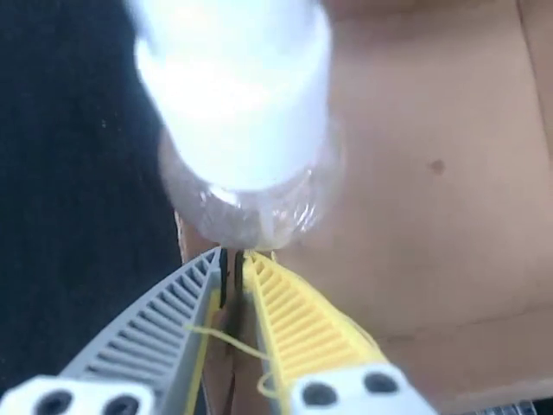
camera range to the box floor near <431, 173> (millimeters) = 172
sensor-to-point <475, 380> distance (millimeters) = 116
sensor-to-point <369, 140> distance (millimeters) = 172
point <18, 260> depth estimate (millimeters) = 166
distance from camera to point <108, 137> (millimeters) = 171
